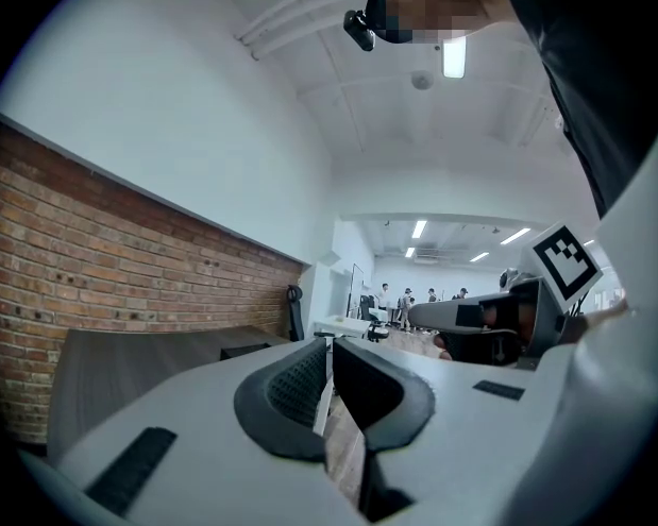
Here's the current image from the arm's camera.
(1) So how far away from us is point column 458, row 252 in this picture (feet)?
Solution: 16
(2) So how far away from us is point column 364, row 302 in this picture (feet)?
Solution: 10
(3) So how far away from us is point column 251, row 160 in this picture (feet)?
Solution: 3
(4) So how far away from us is point column 375, row 214 in this picture (feet)?
Solution: 6
(5) So how far away from us is point column 216, row 166 in this picture (feet)?
Solution: 2
(6) So how far away from us is point column 394, row 277 in this picture (feet)?
Solution: 18
(7) How far off is point column 458, row 252 from point column 216, row 166 (feet)?
Solution: 22
(8) Estimate the distance between the camera and point column 342, row 172. Report lengths in feet.
Solution: 7
